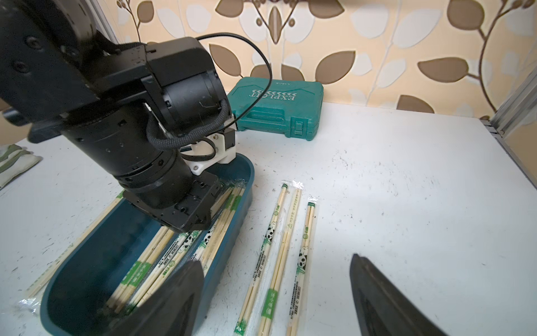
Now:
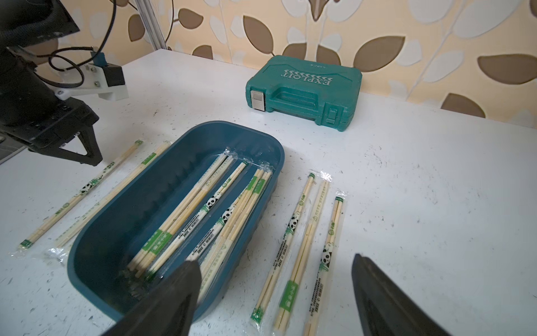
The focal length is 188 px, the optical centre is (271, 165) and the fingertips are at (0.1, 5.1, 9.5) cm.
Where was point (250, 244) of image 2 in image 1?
[230, 260]
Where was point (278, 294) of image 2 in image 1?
[259, 304]
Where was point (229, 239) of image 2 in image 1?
[210, 259]
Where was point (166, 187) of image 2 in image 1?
[143, 218]
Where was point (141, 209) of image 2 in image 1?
[118, 244]
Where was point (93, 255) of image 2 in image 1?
[69, 297]
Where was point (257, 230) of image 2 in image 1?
[236, 245]
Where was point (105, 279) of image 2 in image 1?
[83, 320]
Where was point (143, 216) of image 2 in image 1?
[120, 250]
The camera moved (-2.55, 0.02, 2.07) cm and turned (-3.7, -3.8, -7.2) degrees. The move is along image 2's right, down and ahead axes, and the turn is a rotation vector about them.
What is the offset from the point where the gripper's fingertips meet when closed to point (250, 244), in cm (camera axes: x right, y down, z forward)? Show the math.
In image 1: (230, 260)
Lens distortion: small
Without the rotation = (230, 260) rotated by (3.7, 3.8, 7.2) degrees = (234, 239)
Disparity in x = 234 - 250 = -16 px
Pixels from centre = 234 - 271 = -37 px
Depth = (focal length * move right - pixels from centre * move ahead) / disparity = (188 * (-2.55) - (-37) * 2.07) / (-16) = (-479.4 - (-76.59)) / (-16) = -402.81 / (-16) = 25.2 cm
Right of the camera: about -2.8 cm
Down from the camera: about 9.9 cm
From the fingertips = (right, down, depth) - fingertips = (-2.8, 9.9, 25.2) - (0.1, 5.1, 9.5) = (-2.9, 4.8, 15.7) cm
Between the fingers? no
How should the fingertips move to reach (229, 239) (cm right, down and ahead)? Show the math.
In image 1: (210, 259)
Lens distortion: small
Without the rotation = (210, 259) rotated by (3.7, 3.8, 7.2) degrees = (215, 235)
Disparity in x = 215 - 229 = -14 px
Pixels from centre = 215 - 271 = -56 px
Depth = (focal length * move right - pixels from centre * move ahead) / disparity = (188 * (-2.55) - (-56) * 2.07) / (-14) = (-479.4 - (-115.92)) / (-14) = -363.48 / (-14) = 26.0 cm
Right of the camera: about -5.8 cm
Down from the camera: about 9.6 cm
From the fingertips = (right, down, depth) - fingertips = (-5.8, 9.6, 26.0) - (0.1, 5.1, 9.5) = (-5.9, 4.5, 16.5) cm
Between the fingers? no
